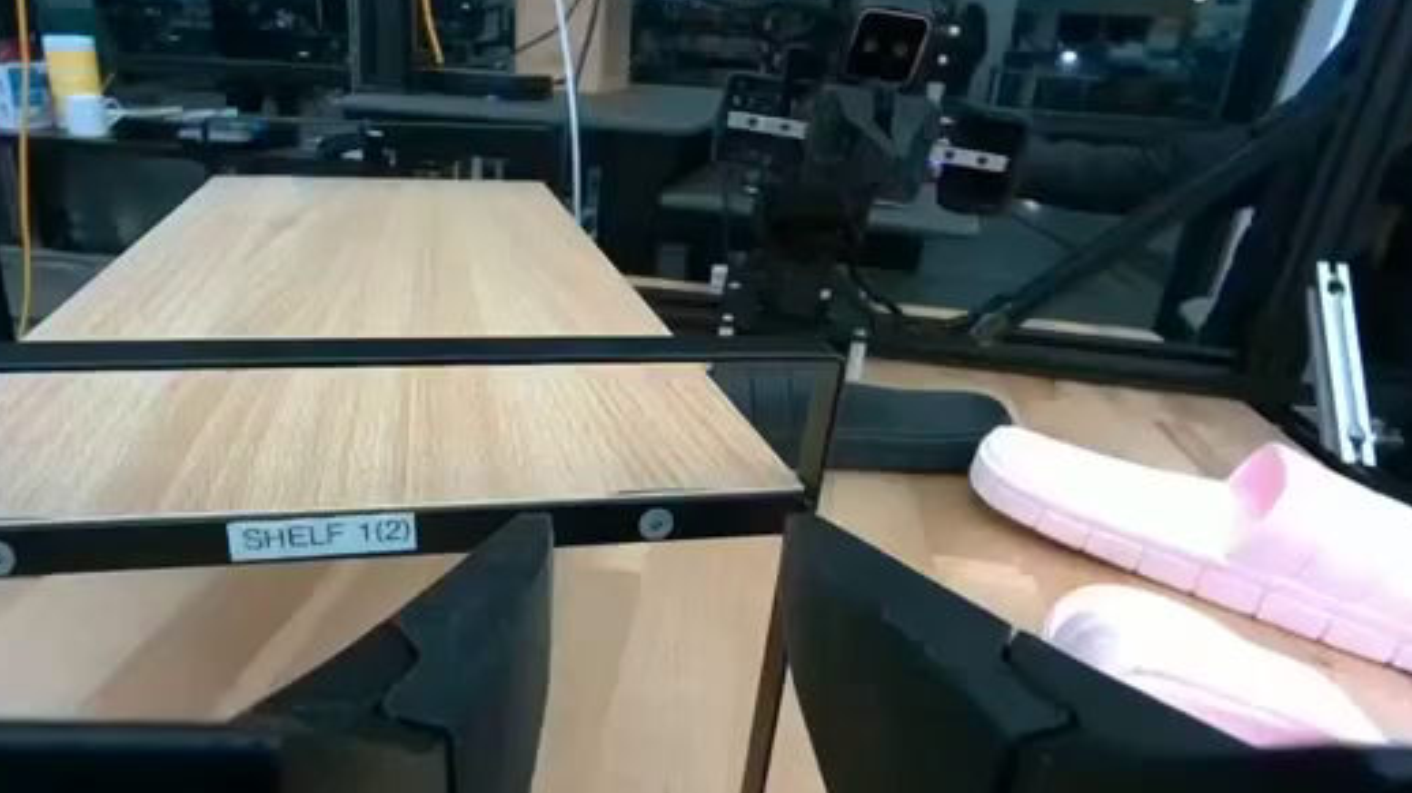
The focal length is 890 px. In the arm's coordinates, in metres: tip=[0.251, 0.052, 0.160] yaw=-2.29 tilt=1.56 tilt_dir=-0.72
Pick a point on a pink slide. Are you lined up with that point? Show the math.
Pink slide: pixel (1274, 540)
Where the gripper would land if lowered straight down: (641, 754)
Gap right in the image: about 0.314 m
Gap up in the image: about 0.256 m
Image right, in the arm's axes = (cos(yaw), sin(yaw)) = (cos(-2.29), sin(-2.29)) = (-0.659, -0.752)
Image up, in the arm's axes = (-sin(yaw), cos(yaw)) = (0.752, -0.659)
Move = gap right * image right + gap up * image up = 0.314 * (-0.659, -0.752) + 0.256 * (0.752, -0.659) = (-0.014, -0.405) m
Target = tip + move = (0.251, 0.052) + (-0.014, -0.405) = (0.237, -0.353) m
Length of the move = sqrt((-0.014)^2 + (-0.405)^2) = 0.405 m
Lined up (within 0.02 m)? 0.405 >= 0.02, so no
